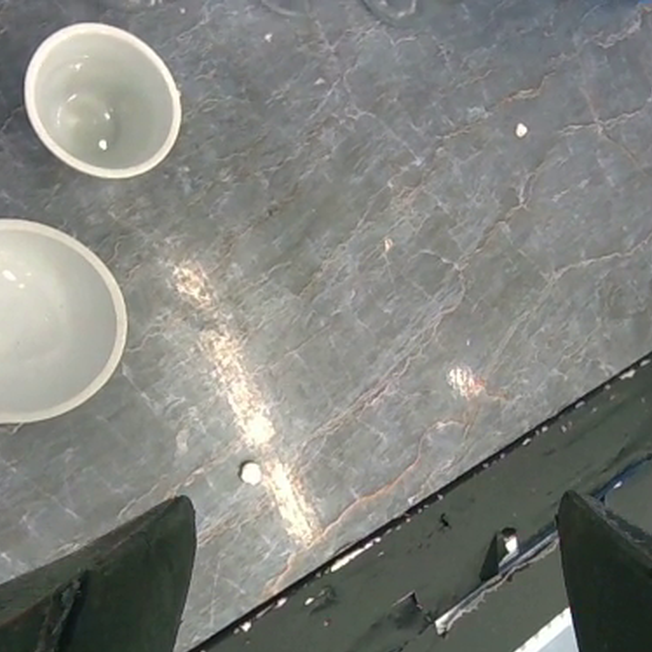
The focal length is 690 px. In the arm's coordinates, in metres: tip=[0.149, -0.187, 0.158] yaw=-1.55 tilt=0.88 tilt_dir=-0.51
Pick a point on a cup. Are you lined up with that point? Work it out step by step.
Cup: at (103, 98)
Going straight down, the gripper lands at: (187, 419)
Error right in the image ≈ -0.026 m
Error up in the image ≈ 0.118 m
Image right, in the arm's axes = (cos(yaw), sin(yaw)) = (cos(-1.55), sin(-1.55)) = (0.021, -1.000)
Image up, in the arm's axes = (-sin(yaw), cos(yaw)) = (1.000, 0.021)
Move = error right · image right + error up · image up = -0.026 · (0.021, -1.000) + 0.118 · (1.000, 0.021) = (0.117, 0.028) m
Goal = tip + move = (0.149, -0.187) + (0.117, 0.028) = (0.266, -0.159) m
Distance to move = √(0.117² + 0.028²) = 0.120 m
Lined up (within 0.02 m)? 0.120 ≥ 0.02, so no
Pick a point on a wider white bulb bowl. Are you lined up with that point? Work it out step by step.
Wider white bulb bowl: at (13, 318)
Going straight down, the gripper lands at: (187, 419)
Error right in the image ≈ -0.060 m
Error up in the image ≈ 0.041 m
Image right, in the arm's axes = (cos(yaw), sin(yaw)) = (cos(-1.55), sin(-1.55)) = (0.021, -1.000)
Image up, in the arm's axes = (-sin(yaw), cos(yaw)) = (1.000, 0.021)
Move = error right · image right + error up · image up = -0.060 · (0.021, -1.000) + 0.041 · (1.000, 0.021) = (0.040, 0.061) m
Goal = tip + move = (0.149, -0.187) + (0.040, 0.061) = (0.189, -0.126) m
Distance to move = √(0.040² + 0.061²) = 0.073 m
Lined up (within 0.02 m)? 0.073 ≥ 0.02, so no
